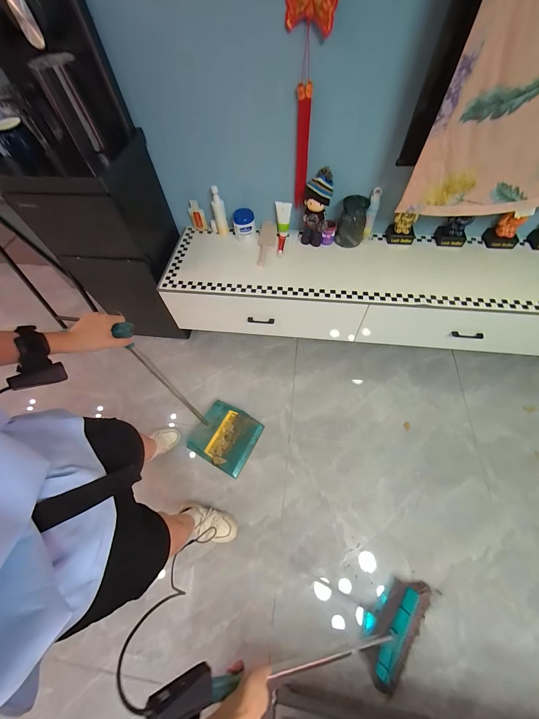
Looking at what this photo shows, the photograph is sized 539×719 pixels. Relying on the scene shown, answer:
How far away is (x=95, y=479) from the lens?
0.38 meters

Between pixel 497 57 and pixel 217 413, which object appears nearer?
pixel 497 57

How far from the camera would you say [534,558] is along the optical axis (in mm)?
916

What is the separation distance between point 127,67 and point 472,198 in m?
1.06

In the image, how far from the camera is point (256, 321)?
1.10 meters

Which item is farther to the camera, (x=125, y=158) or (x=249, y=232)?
(x=249, y=232)

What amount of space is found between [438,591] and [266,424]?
0.81 metres

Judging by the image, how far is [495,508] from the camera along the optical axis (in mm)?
1005

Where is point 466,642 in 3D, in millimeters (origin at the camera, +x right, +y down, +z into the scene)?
(608, 872, 803)

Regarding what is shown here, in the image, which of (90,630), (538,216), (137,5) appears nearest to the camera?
(137,5)

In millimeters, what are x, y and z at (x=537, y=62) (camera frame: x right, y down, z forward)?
(587, -651, 571)

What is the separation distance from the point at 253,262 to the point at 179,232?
382 millimetres

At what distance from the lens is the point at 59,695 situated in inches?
31.96

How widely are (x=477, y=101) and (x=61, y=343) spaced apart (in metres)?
1.07

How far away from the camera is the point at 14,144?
727mm

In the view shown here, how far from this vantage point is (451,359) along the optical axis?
4.240 feet

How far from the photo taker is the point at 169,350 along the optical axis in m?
1.38

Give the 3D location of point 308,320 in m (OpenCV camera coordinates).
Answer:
(0.161, -0.163, 1.080)

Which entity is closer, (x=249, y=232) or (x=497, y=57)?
(x=497, y=57)

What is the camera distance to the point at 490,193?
81.0cm

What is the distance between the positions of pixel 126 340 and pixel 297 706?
1.07m

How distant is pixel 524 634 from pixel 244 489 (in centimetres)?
105.6

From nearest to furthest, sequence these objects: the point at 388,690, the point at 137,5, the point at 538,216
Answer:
the point at 137,5 → the point at 388,690 → the point at 538,216
